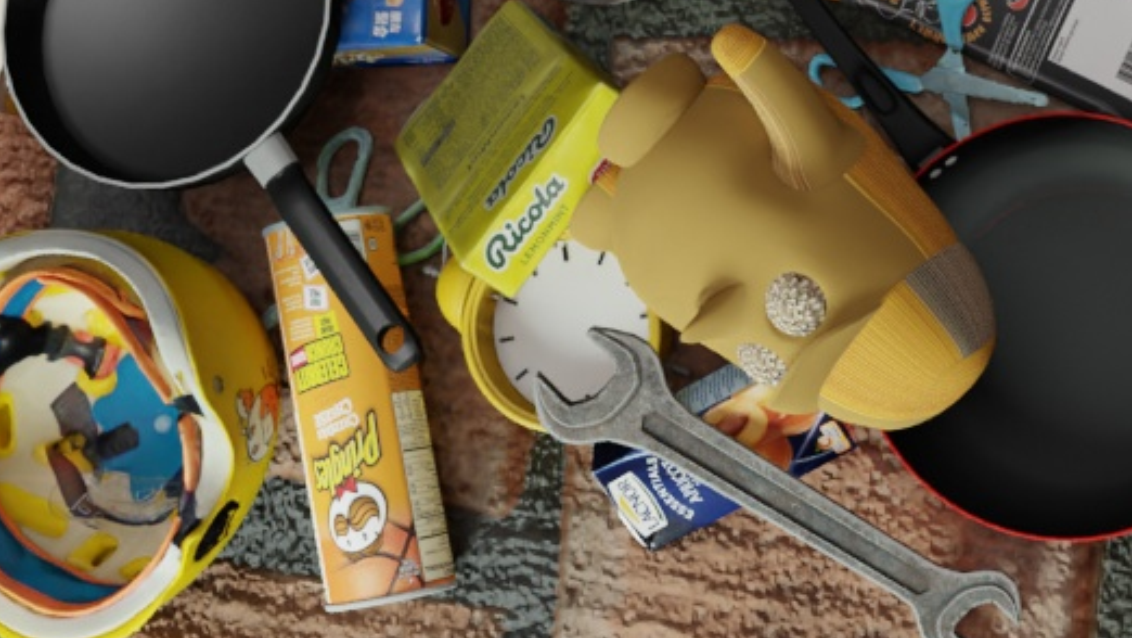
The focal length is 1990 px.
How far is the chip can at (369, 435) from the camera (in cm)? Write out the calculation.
Opposite edges: (336, 216), (403, 601)
Actual size across the view: about 22.0 cm
Size in the image = sqrt((403 - 336)^2 + (601 - 216)^2) = 391 px
Distance = focal length * actual size / size in the image = 1990 * 22.0 / 391 = 112.0 cm
